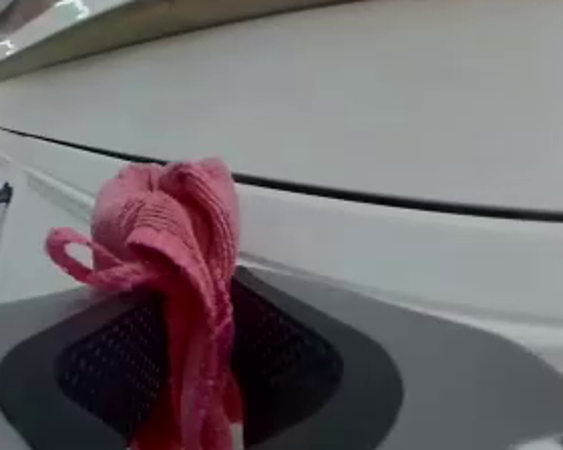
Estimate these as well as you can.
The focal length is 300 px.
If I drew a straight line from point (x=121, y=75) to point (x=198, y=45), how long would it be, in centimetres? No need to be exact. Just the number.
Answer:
9
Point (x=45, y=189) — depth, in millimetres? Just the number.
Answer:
244
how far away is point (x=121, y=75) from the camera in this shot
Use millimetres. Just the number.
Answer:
206
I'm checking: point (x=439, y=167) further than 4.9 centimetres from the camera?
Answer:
Yes.
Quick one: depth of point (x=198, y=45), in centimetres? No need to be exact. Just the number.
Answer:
17
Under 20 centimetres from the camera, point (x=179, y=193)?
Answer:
Yes.
